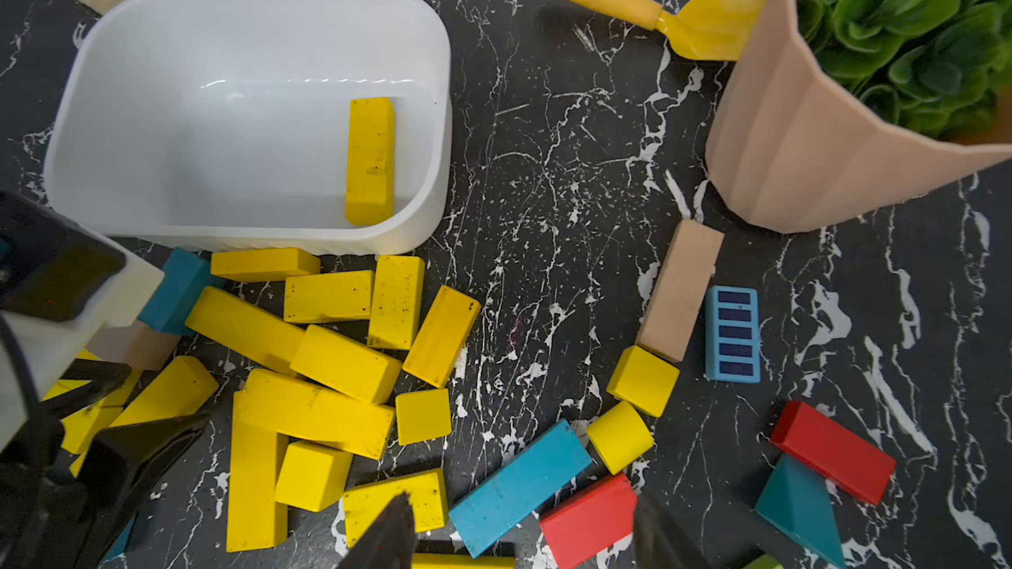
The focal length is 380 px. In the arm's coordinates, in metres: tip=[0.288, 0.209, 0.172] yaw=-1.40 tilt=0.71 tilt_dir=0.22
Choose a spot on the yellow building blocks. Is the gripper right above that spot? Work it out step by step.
Yellow building blocks: pixel (315, 406)
Going straight down, the gripper lands at: (536, 447)
Offset right in the image ≈ -0.139 m
Offset up in the image ≈ 0.022 m
Image right, in the arm's axes = (cos(yaw), sin(yaw)) = (cos(-1.40), sin(-1.40)) = (0.170, -0.985)
Image up, in the arm's axes = (-sin(yaw), cos(yaw)) = (0.985, 0.170)
Move = offset right × image right + offset up × image up = -0.139 × (0.170, -0.985) + 0.022 × (0.985, 0.170) = (-0.002, 0.141) m
Target = tip + move = (0.288, 0.209) + (-0.002, 0.141) = (0.286, 0.350) m
Length of the move = √((-0.002)² + 0.141²) = 0.141 m
Lined up (within 0.02 m)? 0.141 ≥ 0.02, so no
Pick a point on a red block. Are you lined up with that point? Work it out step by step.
Red block: pixel (587, 520)
Going straight down, the gripper lands at: (536, 447)
Offset right in the image ≈ 0.030 m
Offset up in the image ≈ -0.039 m
Image right, in the arm's axes = (cos(yaw), sin(yaw)) = (cos(-1.40), sin(-1.40)) = (0.170, -0.985)
Image up, in the arm's axes = (-sin(yaw), cos(yaw)) = (0.985, 0.170)
Move = offset right × image right + offset up × image up = 0.030 × (0.170, -0.985) + (-0.039) × (0.985, 0.170) = (-0.033, -0.036) m
Target = tip + move = (0.288, 0.209) + (-0.033, -0.036) = (0.255, 0.173) m
Length of the move = √((-0.033)² + (-0.036)²) = 0.049 m
Lined up (within 0.02 m)? 0.049 ≥ 0.02, so no
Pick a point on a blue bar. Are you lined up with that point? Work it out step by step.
Blue bar: pixel (517, 489)
Going straight down, the gripper lands at: (536, 447)
Offset right in the image ≈ -0.012 m
Offset up in the image ≈ -0.023 m
Image right, in the arm's axes = (cos(yaw), sin(yaw)) = (cos(-1.40), sin(-1.40)) = (0.170, -0.985)
Image up, in the arm's axes = (-sin(yaw), cos(yaw)) = (0.985, 0.170)
Move = offset right × image right + offset up × image up = -0.012 × (0.170, -0.985) + (-0.023) × (0.985, 0.170) = (-0.025, 0.008) m
Target = tip + move = (0.288, 0.209) + (-0.025, 0.008) = (0.263, 0.217) m
Length of the move = √((-0.025)² + 0.008²) = 0.026 m
Lined up (within 0.02 m)? 0.026 ≥ 0.02, so no
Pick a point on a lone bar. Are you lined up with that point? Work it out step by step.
Lone bar: pixel (368, 162)
Going straight down, the gripper lands at: (536, 447)
Offset right in the image ≈ -0.123 m
Offset up in the image ≈ 0.184 m
Image right, in the arm's axes = (cos(yaw), sin(yaw)) = (cos(-1.40), sin(-1.40)) = (0.170, -0.985)
Image up, in the arm's axes = (-sin(yaw), cos(yaw)) = (0.985, 0.170)
Move = offset right × image right + offset up × image up = -0.123 × (0.170, -0.985) + 0.184 × (0.985, 0.170) = (0.160, 0.152) m
Target = tip + move = (0.288, 0.209) + (0.160, 0.152) = (0.448, 0.361) m
Length of the move = √(0.160² + 0.152²) = 0.221 m
Lined up (within 0.02 m)? 0.221 ≥ 0.02, so no
